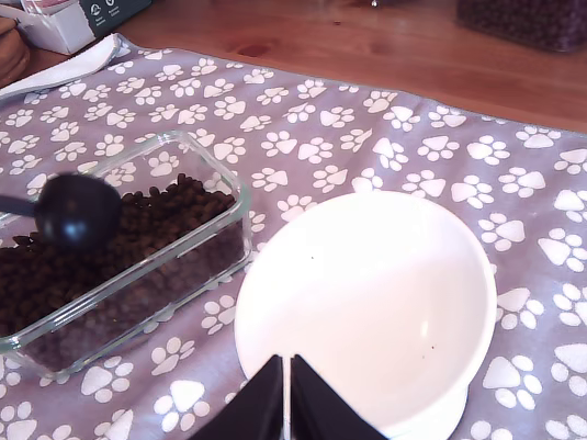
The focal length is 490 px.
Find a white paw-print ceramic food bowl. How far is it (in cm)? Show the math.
Position in the image: (370, 297)
Edge pixels: (260, 252), (483, 358)
Apparent size = √((483 - 260)² + (358 - 252)²) = 247 px
Actual size ≈ 13.0 cm
Distance from the camera = focal length · actual size / apparent size = 490 · 13.0 / 247 = 25.8 cm
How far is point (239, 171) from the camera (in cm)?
44.0
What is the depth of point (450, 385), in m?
0.210
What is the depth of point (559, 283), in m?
0.315
